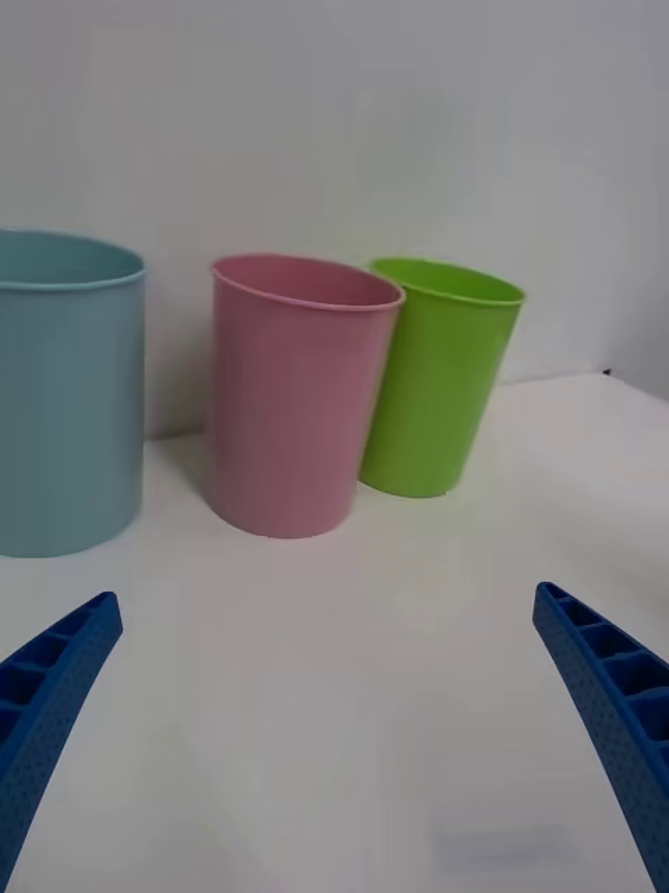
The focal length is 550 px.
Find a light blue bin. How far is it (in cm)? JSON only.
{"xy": [70, 329], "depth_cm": 35.9}
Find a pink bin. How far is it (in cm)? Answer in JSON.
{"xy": [298, 370], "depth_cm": 42.1}
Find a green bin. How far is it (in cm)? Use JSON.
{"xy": [449, 342], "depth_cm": 50.9}
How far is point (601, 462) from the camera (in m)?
0.744
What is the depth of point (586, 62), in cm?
67.0
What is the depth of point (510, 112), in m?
0.650
